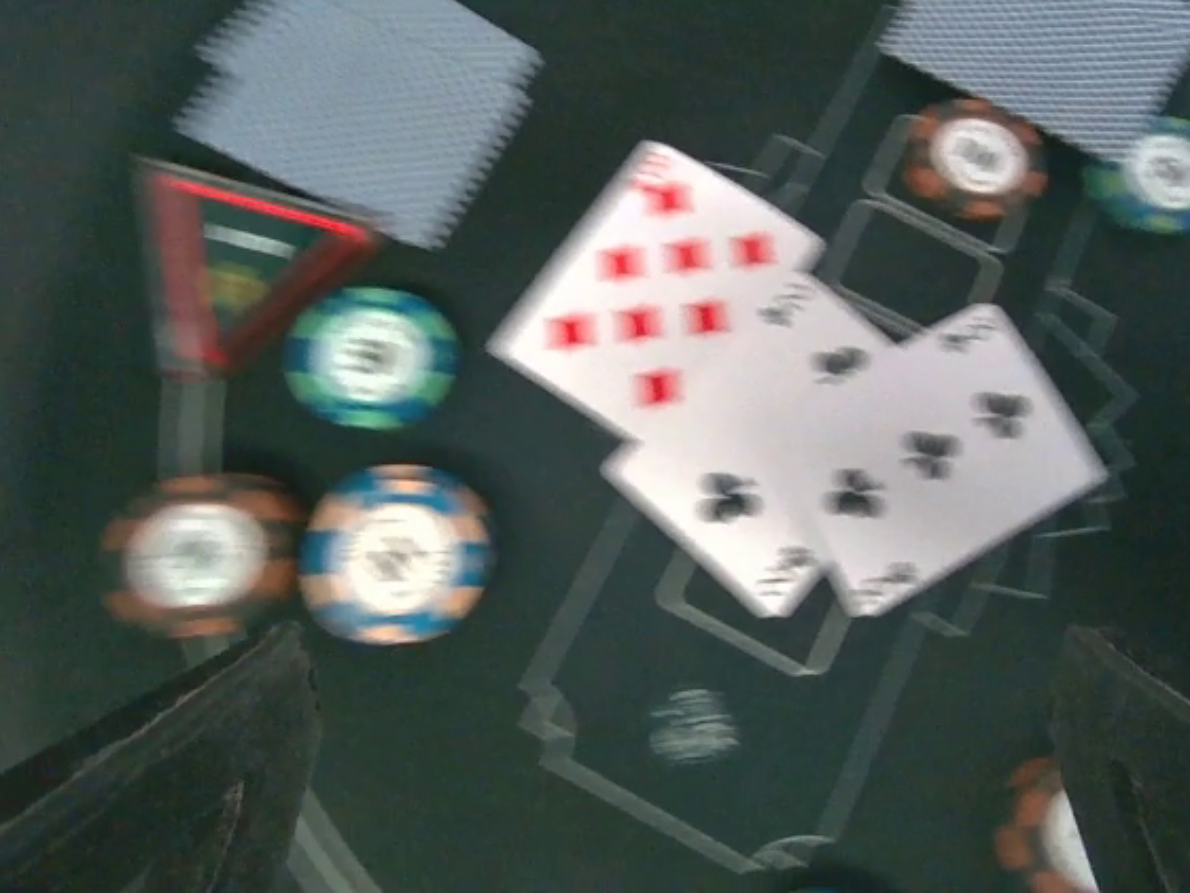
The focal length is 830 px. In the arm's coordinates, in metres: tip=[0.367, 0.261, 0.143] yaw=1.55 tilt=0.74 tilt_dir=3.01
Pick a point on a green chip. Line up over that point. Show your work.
Green chip: pixel (372, 357)
Spot straight below the gripper: (632, 647)
Error right in the picture ≈ -0.074 m
Error up in the picture ≈ 0.077 m
Picture right, in the arm's axes = (cos(yaw), sin(yaw)) = (cos(1.55), sin(1.55)) = (0.021, 1.000)
Picture up, in the arm's axes = (-sin(yaw), cos(yaw)) = (-1.000, 0.021)
Move = error right · picture right + error up · picture up = -0.074 · (0.021, 1.000) + 0.077 · (-1.000, 0.021) = (-0.079, -0.072) m
Goal = tip + move = (0.367, 0.261) + (-0.079, -0.072) = (0.288, 0.189) m
Distance to move = √((-0.079)² + (-0.072)²) = 0.107 m
Lined up already (within 0.02 m)? 0.107 ≥ 0.02, so no
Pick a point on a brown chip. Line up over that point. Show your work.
Brown chip: pixel (200, 554)
Spot straight below the gripper: (632, 647)
Error right in the picture ≈ -0.110 m
Error up in the picture ≈ 0.023 m
Picture right, in the arm's axes = (cos(yaw), sin(yaw)) = (cos(1.55), sin(1.55)) = (0.021, 1.000)
Picture up, in the arm's axes = (-sin(yaw), cos(yaw)) = (-1.000, 0.021)
Move = error right · picture right + error up · picture up = -0.110 · (0.021, 1.000) + 0.023 · (-1.000, 0.021) = (-0.025, -0.110) m
Goal = tip + move = (0.367, 0.261) + (-0.025, -0.110) = (0.342, 0.151) m
Distance to move = √((-0.025)² + (-0.110)²) = 0.113 m
Lined up already (within 0.02 m)? 0.113 ≥ 0.02, so no
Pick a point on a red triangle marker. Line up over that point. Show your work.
Red triangle marker: pixel (238, 257)
Spot straight below the gripper: (632, 647)
Error right in the picture ≈ -0.117 m
Error up in the picture ≈ 0.109 m
Picture right, in the arm's axes = (cos(yaw), sin(yaw)) = (cos(1.55), sin(1.55)) = (0.021, 1.000)
Picture up, in the arm's axes = (-sin(yaw), cos(yaw)) = (-1.000, 0.021)
Move = error right · picture right + error up · picture up = -0.117 · (0.021, 1.000) + 0.109 · (-1.000, 0.021) = (-0.111, -0.115) m
Goal = tip + move = (0.367, 0.261) + (-0.111, -0.115) = (0.256, 0.146) m
Distance to move = √((-0.111)² + (-0.115)²) = 0.160 m
Lined up already (within 0.02 m)? 0.160 ≥ 0.02, so no
